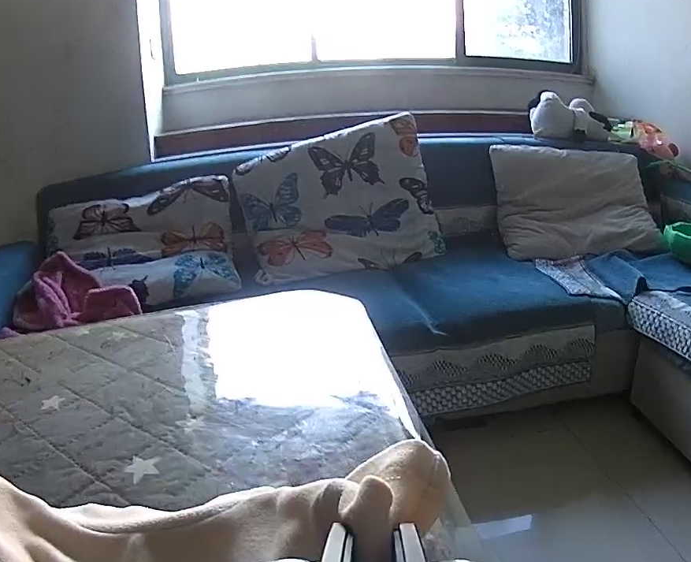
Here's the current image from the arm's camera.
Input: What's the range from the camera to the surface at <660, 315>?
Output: The surface at <660, 315> appears at a camera distance of 1.33 m.
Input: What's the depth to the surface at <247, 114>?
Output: Seen from the camera, the surface at <247, 114> lies at a depth of 2.53 m.
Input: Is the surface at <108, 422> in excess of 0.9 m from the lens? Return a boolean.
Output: False
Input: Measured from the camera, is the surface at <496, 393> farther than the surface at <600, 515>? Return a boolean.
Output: True
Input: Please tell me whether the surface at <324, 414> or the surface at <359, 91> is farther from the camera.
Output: Given the surface at <324, 414> and the surface at <359, 91>, the farther one from the lens is the surface at <359, 91>.
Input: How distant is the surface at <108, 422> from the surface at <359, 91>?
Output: The vector from the surface at <359, 91> to the surface at <108, 422> has a length of 2.43 m.
